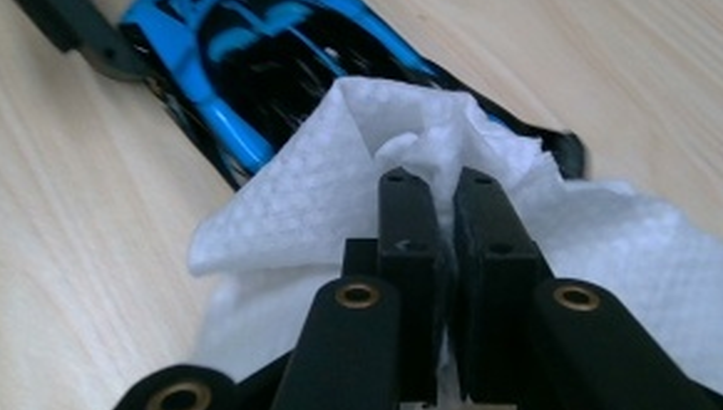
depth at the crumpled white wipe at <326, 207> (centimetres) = 9.4
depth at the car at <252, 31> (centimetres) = 15.4
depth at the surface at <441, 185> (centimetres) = 9.3
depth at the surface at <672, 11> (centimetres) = 19.8
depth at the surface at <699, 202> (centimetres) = 15.9
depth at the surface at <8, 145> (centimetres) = 16.2
